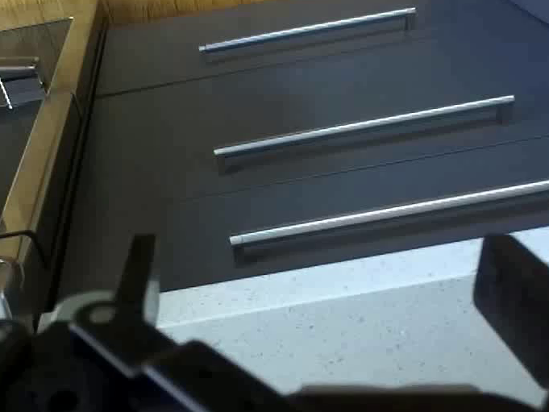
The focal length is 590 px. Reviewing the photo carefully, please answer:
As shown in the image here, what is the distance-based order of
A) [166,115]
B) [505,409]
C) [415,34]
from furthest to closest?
[415,34], [166,115], [505,409]

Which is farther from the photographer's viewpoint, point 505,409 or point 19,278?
point 19,278

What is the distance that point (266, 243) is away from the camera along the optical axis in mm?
534

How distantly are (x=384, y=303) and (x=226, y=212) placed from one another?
0.18 meters

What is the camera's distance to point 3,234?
50.8 cm

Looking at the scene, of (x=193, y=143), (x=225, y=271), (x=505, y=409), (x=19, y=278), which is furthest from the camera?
(x=193, y=143)

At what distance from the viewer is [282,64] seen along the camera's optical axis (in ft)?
2.85

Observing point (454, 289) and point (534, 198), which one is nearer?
point (454, 289)

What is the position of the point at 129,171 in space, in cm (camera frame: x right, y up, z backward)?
(-16.8, 4.0, -67.0)

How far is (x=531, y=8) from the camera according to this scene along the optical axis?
0.91 m

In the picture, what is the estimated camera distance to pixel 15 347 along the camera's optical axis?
0.327ft

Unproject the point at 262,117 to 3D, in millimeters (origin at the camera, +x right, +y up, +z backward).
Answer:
(-16, 111, -740)

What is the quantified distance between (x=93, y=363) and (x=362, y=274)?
389 millimetres

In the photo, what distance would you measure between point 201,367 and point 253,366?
1.406ft

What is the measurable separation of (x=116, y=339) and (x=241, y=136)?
607 millimetres

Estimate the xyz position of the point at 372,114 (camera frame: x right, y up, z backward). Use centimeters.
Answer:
(11.3, 10.9, -71.5)

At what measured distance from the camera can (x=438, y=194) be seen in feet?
1.87

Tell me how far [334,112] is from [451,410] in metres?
0.65

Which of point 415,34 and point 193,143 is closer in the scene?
point 193,143

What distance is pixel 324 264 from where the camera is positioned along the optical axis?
495 mm

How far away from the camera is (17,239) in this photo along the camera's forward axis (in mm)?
496

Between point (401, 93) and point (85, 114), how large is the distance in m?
0.42

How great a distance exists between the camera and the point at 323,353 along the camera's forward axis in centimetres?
50.8
